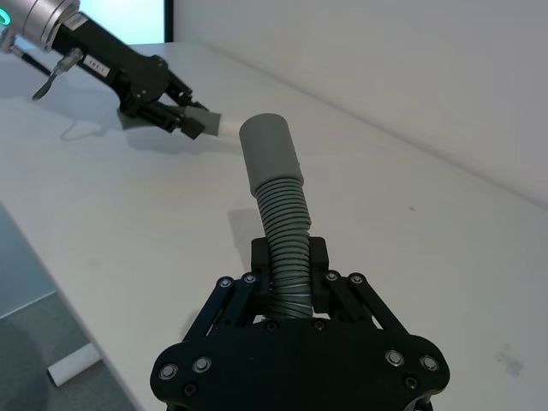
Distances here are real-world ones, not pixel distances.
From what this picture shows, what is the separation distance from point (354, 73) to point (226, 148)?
0.992ft

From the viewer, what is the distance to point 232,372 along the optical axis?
0.100 meters

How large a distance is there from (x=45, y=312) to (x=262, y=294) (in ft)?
4.911

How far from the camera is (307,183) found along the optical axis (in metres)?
0.414

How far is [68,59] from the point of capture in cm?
29.8

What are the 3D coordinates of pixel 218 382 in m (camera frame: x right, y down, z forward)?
(-0.017, 0.052, 0.097)

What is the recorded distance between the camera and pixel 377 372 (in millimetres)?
98

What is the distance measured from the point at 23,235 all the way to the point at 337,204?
0.306 metres

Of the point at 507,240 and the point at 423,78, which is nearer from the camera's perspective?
the point at 507,240

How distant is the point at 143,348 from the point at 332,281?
0.144 metres

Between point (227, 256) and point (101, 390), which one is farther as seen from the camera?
point (101, 390)

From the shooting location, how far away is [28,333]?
1231mm

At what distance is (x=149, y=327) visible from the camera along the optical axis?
0.761 feet

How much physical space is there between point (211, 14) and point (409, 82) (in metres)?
0.550

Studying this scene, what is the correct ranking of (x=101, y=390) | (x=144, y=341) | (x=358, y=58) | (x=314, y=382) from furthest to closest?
(x=101, y=390)
(x=358, y=58)
(x=144, y=341)
(x=314, y=382)

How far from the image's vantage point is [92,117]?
17.86 inches

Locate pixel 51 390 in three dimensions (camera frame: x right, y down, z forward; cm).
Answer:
(-74.4, 61.5, 110.7)

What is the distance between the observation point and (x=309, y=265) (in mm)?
162

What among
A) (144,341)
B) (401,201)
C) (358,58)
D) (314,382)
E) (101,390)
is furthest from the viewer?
(101,390)

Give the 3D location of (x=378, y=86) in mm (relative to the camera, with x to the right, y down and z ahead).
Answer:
(176, -202, 571)

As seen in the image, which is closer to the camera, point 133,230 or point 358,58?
point 133,230

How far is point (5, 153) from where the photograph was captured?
1.217 ft

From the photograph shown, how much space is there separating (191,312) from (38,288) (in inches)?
53.54
